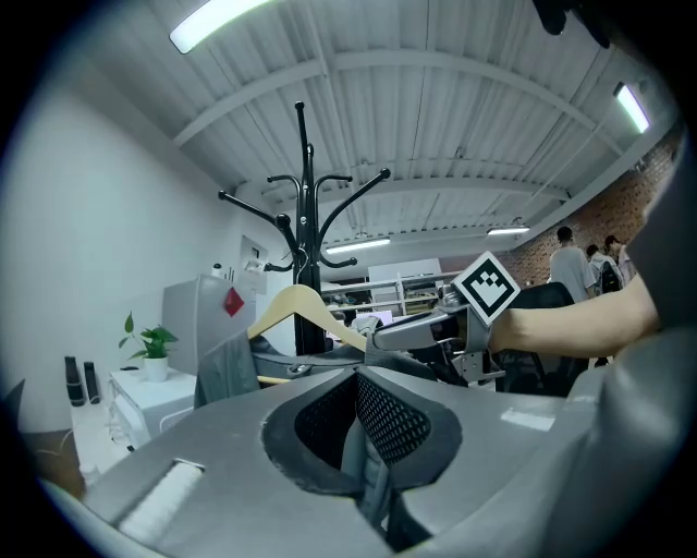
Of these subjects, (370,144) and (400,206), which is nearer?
(370,144)

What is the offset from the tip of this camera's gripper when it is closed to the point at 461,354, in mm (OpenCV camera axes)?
(129, 38, 65)

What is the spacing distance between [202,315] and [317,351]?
2.869 ft

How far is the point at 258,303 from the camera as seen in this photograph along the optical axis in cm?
167.9

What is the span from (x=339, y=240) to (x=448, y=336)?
340.2cm

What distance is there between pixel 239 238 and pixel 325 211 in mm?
1386

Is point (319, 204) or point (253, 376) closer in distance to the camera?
point (253, 376)

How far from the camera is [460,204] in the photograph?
7.777 ft

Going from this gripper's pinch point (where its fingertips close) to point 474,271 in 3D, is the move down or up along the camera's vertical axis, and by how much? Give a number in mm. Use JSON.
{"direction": "up", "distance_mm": 66}

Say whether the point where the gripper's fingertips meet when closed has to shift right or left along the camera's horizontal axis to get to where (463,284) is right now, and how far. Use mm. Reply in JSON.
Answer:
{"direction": "right", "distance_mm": 120}

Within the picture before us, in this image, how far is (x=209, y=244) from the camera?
123.2 centimetres

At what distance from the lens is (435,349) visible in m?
0.199

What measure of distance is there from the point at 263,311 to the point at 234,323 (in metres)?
0.860

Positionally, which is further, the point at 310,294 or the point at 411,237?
the point at 411,237

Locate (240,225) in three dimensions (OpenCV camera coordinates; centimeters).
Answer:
(-118.9, -60.9, 149.3)

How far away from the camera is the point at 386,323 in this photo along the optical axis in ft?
8.498

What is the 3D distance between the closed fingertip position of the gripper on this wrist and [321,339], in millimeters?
200

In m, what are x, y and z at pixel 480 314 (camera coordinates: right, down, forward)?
(0.143, 0.036, 0.155)

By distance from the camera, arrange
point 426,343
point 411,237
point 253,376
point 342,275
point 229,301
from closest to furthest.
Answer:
point 426,343 → point 253,376 → point 229,301 → point 411,237 → point 342,275

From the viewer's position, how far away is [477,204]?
7.623 ft

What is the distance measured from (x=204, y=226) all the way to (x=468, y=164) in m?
3.023

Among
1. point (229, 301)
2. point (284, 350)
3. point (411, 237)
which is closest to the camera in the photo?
point (229, 301)

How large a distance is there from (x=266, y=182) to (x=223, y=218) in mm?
697

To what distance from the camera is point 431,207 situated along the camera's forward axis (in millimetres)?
2486

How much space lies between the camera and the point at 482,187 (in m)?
1.713

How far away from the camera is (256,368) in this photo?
9.39 inches

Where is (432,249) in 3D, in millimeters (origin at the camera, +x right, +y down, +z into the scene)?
(1819, -757, 3469)
